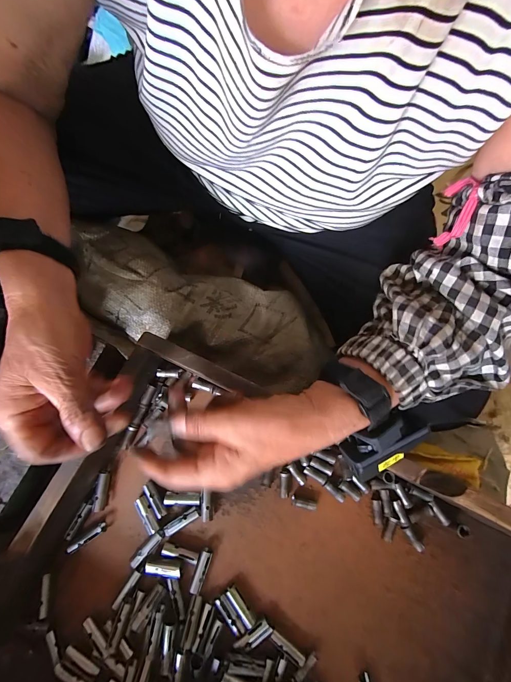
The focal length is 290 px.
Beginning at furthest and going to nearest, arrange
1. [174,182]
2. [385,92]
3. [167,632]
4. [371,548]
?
1. [174,182]
2. [371,548]
3. [167,632]
4. [385,92]

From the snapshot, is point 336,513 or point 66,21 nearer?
point 66,21

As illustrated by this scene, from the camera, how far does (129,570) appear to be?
284 millimetres

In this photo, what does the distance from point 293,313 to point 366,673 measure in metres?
0.360

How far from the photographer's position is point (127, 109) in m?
0.464

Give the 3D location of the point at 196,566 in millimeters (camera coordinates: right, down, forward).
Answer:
(-58, 222, 278)

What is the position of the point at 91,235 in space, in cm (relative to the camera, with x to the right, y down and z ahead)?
(-21.3, -13.6, 37.3)

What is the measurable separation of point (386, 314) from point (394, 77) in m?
0.164

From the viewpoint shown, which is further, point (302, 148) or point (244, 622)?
point (244, 622)

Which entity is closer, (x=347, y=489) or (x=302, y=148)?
(x=302, y=148)

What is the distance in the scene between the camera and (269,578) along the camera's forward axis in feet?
0.926

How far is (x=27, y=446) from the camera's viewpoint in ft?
0.668

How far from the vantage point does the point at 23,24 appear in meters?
0.202

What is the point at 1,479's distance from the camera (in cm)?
27.7

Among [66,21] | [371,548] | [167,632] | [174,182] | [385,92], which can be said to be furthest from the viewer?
[174,182]

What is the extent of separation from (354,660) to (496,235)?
39.3cm

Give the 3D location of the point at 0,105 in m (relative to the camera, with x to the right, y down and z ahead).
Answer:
(-0.211, -0.194, 0.239)

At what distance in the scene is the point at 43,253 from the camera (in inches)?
9.03

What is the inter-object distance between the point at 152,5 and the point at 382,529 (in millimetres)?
458

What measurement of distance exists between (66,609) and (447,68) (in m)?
0.520

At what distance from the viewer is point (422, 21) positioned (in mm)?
152

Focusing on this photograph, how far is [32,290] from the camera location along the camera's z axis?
206mm

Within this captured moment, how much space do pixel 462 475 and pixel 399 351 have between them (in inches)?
7.88
